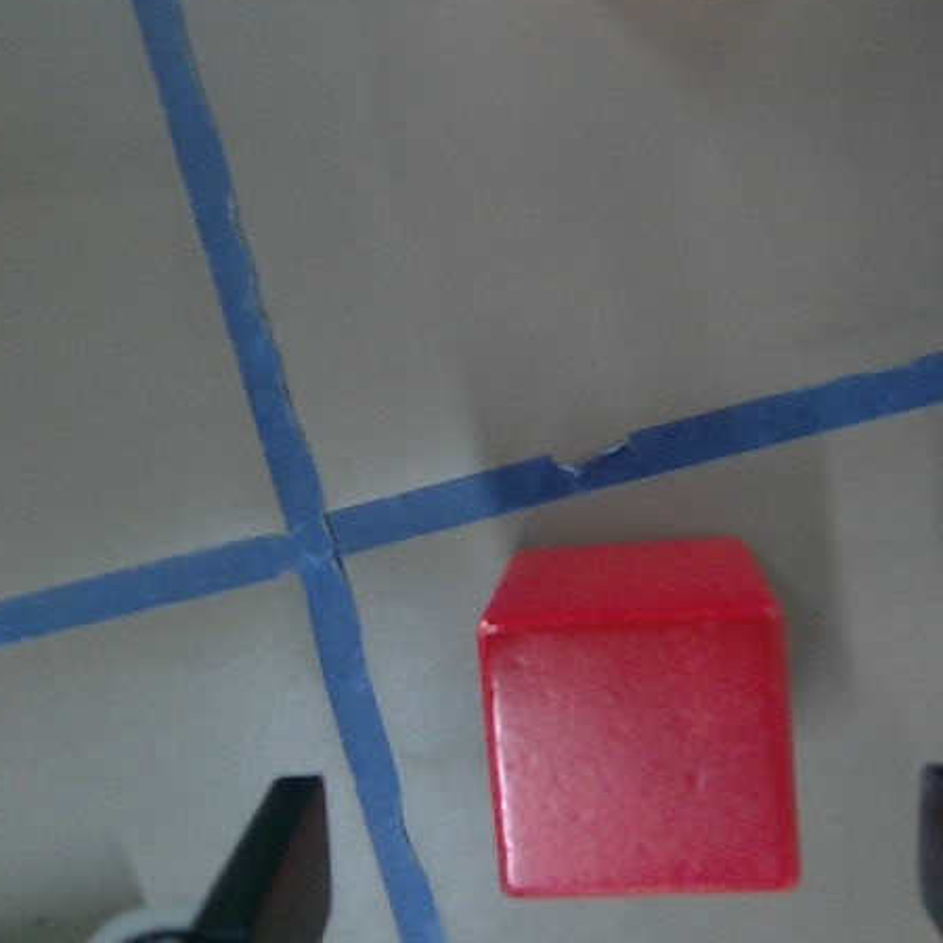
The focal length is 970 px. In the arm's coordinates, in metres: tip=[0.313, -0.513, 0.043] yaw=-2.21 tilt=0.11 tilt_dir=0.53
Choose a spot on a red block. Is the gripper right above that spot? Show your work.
Red block: pixel (631, 659)
Where the gripper would land: (618, 797)
Offset right in the picture ≈ 0.002 m
Offset up in the picture ≈ 0.024 m
Picture right, in the arm's axes = (cos(yaw), sin(yaw)) = (cos(-2.21), sin(-2.21)) = (-0.597, -0.803)
Picture up, in the arm's axes = (-sin(yaw), cos(yaw)) = (0.803, -0.597)
Move = offset right * picture right + offset up * picture up = 0.002 * (-0.597, -0.803) + 0.024 * (0.803, -0.597) = (0.018, -0.016) m
New position = tip + move = (0.313, -0.513) + (0.018, -0.016) = (0.331, -0.529) m
Length of the move = sqrt(0.018^2 + (-0.016)^2) = 0.024 m
Lined up (within 0.02 m)? 0.024 >= 0.02, so no
